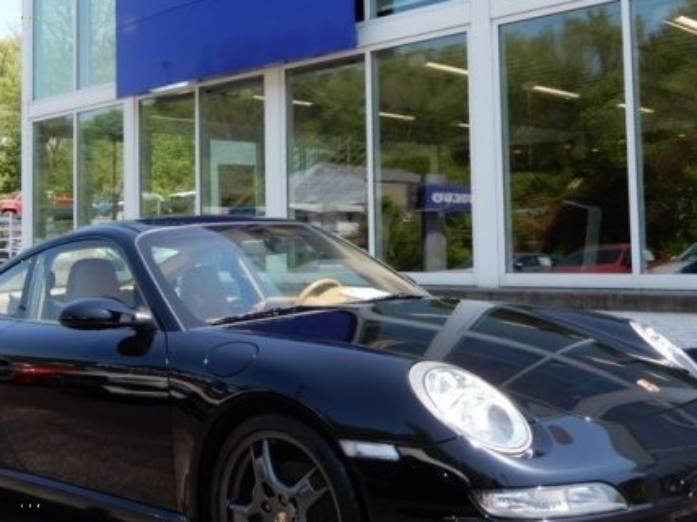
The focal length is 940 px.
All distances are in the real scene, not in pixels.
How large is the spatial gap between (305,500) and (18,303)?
2.14 m

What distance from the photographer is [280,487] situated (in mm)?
3022

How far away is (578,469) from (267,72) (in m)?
10.8

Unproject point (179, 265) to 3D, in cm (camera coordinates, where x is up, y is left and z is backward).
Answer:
(-2, 68, -385)

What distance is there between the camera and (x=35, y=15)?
17433 mm

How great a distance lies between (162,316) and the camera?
359 centimetres

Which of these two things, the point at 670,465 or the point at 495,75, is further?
the point at 495,75

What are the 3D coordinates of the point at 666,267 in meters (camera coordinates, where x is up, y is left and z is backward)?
(-0.06, -3.15, -9.38)

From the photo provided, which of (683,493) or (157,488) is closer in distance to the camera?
(683,493)

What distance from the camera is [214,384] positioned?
3.22 metres

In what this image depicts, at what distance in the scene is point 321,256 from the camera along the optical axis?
4.32 meters

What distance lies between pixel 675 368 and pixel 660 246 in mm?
6283

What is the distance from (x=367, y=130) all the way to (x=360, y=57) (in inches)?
37.9

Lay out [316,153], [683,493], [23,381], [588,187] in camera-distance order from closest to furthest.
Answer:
[683,493] → [23,381] → [588,187] → [316,153]

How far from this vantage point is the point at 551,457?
105 inches

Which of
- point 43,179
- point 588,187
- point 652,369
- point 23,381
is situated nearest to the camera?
point 652,369

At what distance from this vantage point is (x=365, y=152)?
11878mm

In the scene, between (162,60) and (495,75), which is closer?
(495,75)

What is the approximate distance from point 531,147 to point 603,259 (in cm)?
150

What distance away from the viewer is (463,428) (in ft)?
8.89

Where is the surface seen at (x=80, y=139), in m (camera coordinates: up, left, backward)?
(2.16, 4.73, -16.54)

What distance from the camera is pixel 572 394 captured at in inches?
116

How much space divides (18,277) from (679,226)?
6820 mm
